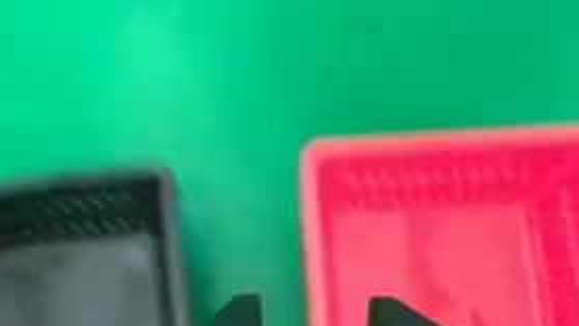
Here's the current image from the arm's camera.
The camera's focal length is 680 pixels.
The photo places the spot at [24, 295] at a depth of 283 millimeters.
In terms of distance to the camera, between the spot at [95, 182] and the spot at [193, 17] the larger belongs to the spot at [193, 17].
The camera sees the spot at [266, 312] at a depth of 288 millimeters.
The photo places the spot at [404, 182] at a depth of 277 millimeters.
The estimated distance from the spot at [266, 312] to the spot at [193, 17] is 145 millimeters.
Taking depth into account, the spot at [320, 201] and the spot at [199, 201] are 62 millimeters apart.
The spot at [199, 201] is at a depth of 302 millimeters.
